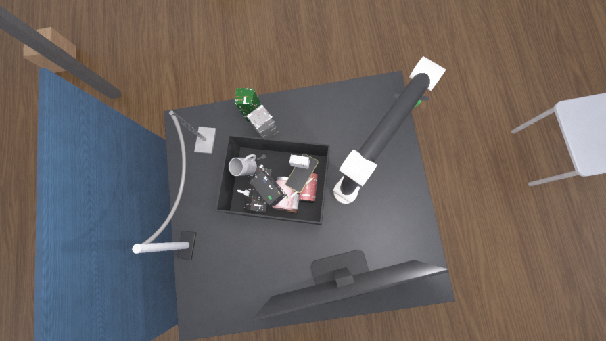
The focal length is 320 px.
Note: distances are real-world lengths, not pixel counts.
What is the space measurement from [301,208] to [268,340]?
123.5 cm

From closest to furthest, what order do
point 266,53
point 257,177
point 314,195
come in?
1. point 257,177
2. point 314,195
3. point 266,53

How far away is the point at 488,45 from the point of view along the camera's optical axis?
241.9 cm

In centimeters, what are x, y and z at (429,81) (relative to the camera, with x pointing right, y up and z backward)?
(38.8, 27.3, -99.5)

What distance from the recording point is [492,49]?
241.0 cm

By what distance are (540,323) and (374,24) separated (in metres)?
2.344

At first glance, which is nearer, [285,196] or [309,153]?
[285,196]

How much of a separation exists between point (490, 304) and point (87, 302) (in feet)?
7.224

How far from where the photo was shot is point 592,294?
2.045 meters

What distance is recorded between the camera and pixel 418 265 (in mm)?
1057

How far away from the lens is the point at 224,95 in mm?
2478

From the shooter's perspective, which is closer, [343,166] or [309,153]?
[343,166]

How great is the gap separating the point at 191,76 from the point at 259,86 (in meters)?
0.553

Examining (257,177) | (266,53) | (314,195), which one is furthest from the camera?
(266,53)

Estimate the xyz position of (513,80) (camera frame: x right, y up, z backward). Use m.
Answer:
(1.527, 0.652, -2.353)

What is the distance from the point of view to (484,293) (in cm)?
208.6

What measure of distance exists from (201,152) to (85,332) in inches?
30.06

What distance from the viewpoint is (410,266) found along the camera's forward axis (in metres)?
1.071

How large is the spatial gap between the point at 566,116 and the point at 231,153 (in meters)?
1.853

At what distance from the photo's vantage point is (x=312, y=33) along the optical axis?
253.4cm

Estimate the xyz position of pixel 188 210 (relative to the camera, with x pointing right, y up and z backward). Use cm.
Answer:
(-49.4, -17.1, -139.5)

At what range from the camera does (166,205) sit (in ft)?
5.795

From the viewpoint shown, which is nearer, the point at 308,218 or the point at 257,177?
the point at 257,177
